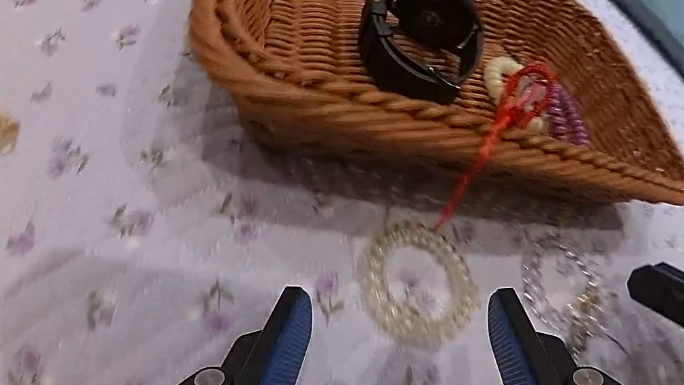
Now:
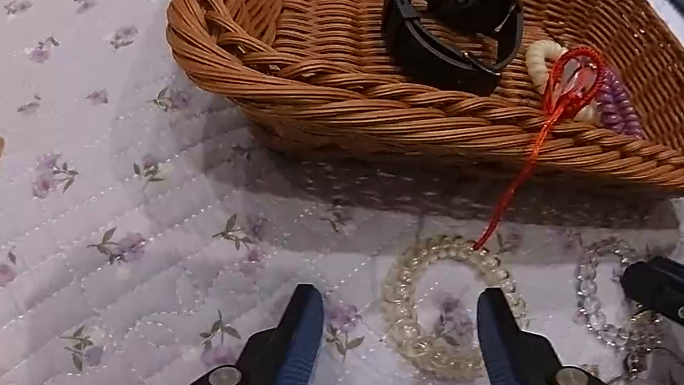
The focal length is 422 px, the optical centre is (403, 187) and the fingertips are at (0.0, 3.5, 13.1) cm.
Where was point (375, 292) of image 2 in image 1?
[352, 265]
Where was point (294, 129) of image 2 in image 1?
[287, 127]
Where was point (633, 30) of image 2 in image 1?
[587, 49]
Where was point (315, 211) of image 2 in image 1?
[299, 197]
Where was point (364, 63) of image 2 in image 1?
[341, 72]
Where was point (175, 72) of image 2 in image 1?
[177, 72]
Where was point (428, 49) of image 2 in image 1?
[398, 63]
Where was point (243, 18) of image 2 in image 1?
[246, 28]
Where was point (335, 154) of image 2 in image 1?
[316, 151]
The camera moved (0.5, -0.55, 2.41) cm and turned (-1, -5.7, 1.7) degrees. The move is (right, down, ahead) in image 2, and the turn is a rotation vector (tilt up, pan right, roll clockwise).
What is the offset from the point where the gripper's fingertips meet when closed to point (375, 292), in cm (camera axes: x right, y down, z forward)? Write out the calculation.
In image 1: (352, 265)
Lens distortion: small
With the camera's turn undone = (352, 265) rotated by (1, 5.7, -1.7) degrees = (397, 258)
Disparity in y = 258 - 292 = -34 px
Pixels from centre = 258 - 187 = 71 px
Depth = (focal length * move down - pixels from centre * move ahead) / disparity = (422 * (-0.55) - 71 * 2.41) / (-34) = (-232.1 - 171.11) / (-34) = -403.21 / (-34) = 11.9 cm
Right of the camera = (x - centre x) * depth / focal length = (375 - 403) * 11.9 / 422 = -0.8 cm
Down from the camera = (y - centre y) * depth / focal length = (292 - 187) * 11.9 / 422 = 3.0 cm
From the fingertips = (right, down, depth) - fingertips = (-0.8, 3.0, 11.9) - (0.0, 3.5, 13.1) = (-0.8, -0.5, -1.2) cm
Between the fingers? yes
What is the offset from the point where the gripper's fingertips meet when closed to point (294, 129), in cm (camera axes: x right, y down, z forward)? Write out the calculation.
In image 1: (287, 127)
Lens distortion: small
With the camera's turn undone = (287, 127) rotated by (1, 5.7, -1.7) degrees = (329, 124)
Disparity in x = 329 - 294 = 35 px
Pixels from centre = 329 - 403 = -74 px
Depth = (focal length * move right - pixels from centre * move ahead) / disparity = (422 * 0.5 - (-74) * 2.41) / 35 = (211 - (-178.34)) / 35 = 389.34 / 35 = 11.1 cm
Right of the camera ≈ -3.0 cm
Down from the camera ≈ -1.6 cm
From the fingertips = (right, down, depth) - fingertips = (-3.0, -1.6, 11.1) - (0.0, 3.5, 13.1) = (-3.0, -5.1, -2.0) cm
Between the fingers? no
